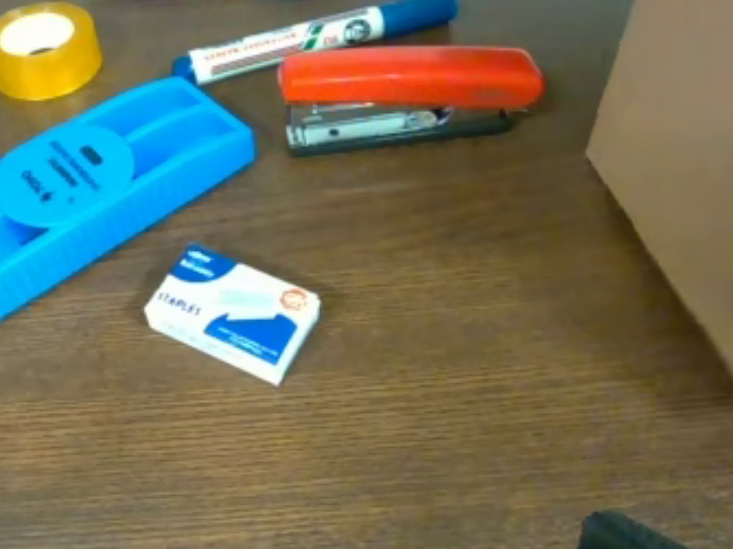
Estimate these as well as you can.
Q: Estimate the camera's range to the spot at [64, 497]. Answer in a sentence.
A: The depth of the spot at [64, 497] is 20.2 centimeters.
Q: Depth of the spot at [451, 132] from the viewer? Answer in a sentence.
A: The camera sees the spot at [451, 132] at a depth of 30.6 centimeters.
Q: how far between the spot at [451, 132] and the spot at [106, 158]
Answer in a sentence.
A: The 3D distance between the spot at [451, 132] and the spot at [106, 158] comes to 14.1 centimeters.
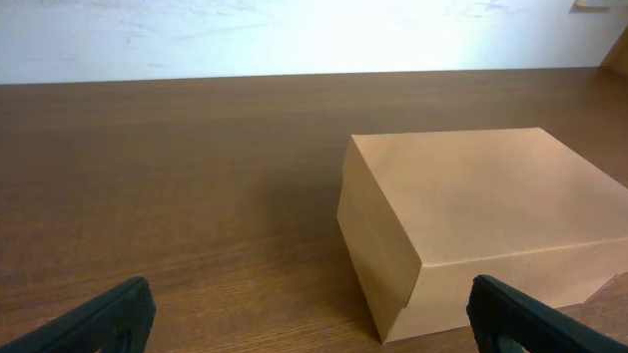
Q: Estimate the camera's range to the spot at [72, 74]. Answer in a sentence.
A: The depth of the spot at [72, 74] is 51.8 centimeters.
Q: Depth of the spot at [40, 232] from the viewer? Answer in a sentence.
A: The camera sees the spot at [40, 232] at a depth of 29.0 centimeters.
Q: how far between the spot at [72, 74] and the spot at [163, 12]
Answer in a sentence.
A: The 3D distance between the spot at [72, 74] and the spot at [163, 12] comes to 17.9 centimeters.
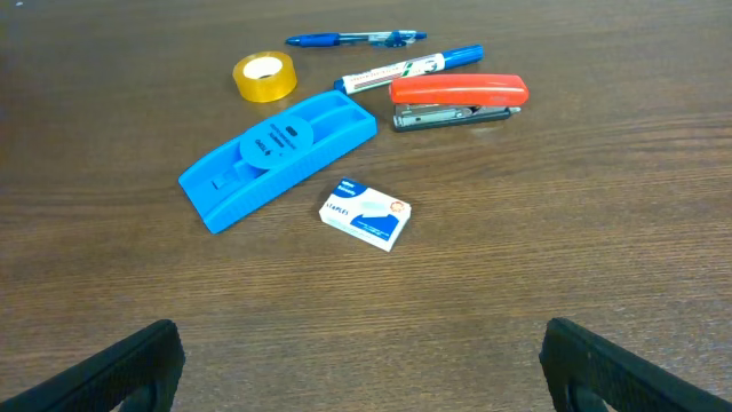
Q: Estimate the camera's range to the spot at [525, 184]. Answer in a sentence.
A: The depth of the spot at [525, 184] is 25.7 centimeters.
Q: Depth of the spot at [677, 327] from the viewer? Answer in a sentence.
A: The camera sees the spot at [677, 327] at a depth of 19.4 centimeters.
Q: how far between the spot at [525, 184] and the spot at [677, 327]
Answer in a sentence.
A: The 3D distance between the spot at [525, 184] and the spot at [677, 327] comes to 11.5 centimeters.
